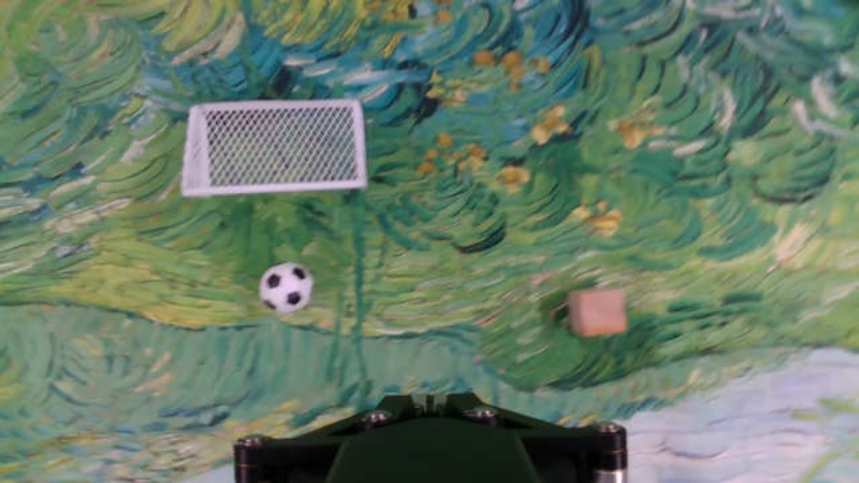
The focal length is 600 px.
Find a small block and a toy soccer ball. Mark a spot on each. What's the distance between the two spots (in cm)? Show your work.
Small block: pixel (597, 306), depth ~ 43.1 cm
Toy soccer ball: pixel (287, 281), depth ~ 41.2 cm
Difference across the image ~ 21.7 cm
Depth difference = 43.1 - 41.2 = 1.9 cm
Total distance = sqrt(difference across the image**2 + depth difference**2) = sqrt(21.7**2 + 1.9**2) = 21.8 cm
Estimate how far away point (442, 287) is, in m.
0.452
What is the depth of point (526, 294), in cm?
45.7
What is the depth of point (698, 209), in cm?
46.5
